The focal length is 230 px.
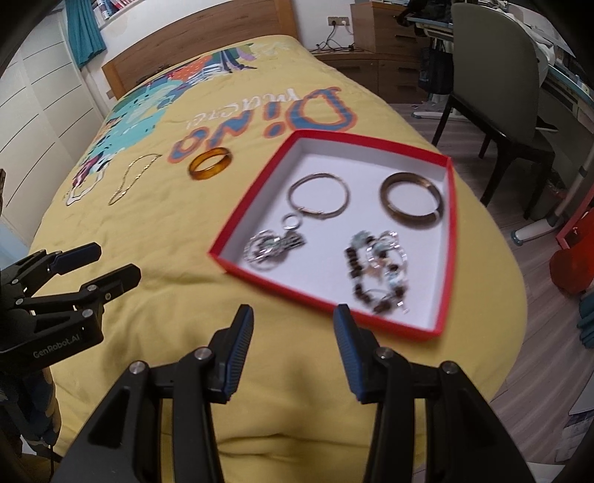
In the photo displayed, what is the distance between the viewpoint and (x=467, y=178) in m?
0.859

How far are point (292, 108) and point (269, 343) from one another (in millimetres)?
419

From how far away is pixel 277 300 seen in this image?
0.193 meters

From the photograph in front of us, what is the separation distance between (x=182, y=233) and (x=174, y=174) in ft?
0.486

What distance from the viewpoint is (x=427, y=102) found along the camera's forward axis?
4.149 ft

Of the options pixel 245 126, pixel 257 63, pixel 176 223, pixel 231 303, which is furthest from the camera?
pixel 257 63

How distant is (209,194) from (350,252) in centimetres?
20.2

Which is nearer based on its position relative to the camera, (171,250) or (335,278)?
(335,278)

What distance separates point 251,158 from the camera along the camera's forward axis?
0.314 meters

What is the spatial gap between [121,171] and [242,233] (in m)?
0.442

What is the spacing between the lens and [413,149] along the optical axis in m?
0.224

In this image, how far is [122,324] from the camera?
0.202 metres

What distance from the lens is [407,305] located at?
6.81 inches

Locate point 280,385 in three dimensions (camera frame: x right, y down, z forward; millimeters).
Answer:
(-10, 107, 158)

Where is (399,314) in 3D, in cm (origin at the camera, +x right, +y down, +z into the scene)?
(8.8, 5.4, 17.0)

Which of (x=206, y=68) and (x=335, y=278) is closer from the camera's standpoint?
(x=335, y=278)

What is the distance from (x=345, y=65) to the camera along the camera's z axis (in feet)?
3.689

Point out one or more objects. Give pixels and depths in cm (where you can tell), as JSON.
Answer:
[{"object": "silver bangle", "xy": [319, 198]}, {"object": "beaded bracelet", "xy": [378, 275]}, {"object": "wooden floor", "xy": [535, 316]}, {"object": "red box", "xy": [447, 245], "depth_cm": 17.0}, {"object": "keyring charm", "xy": [274, 246]}, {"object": "chair", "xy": [493, 70]}]
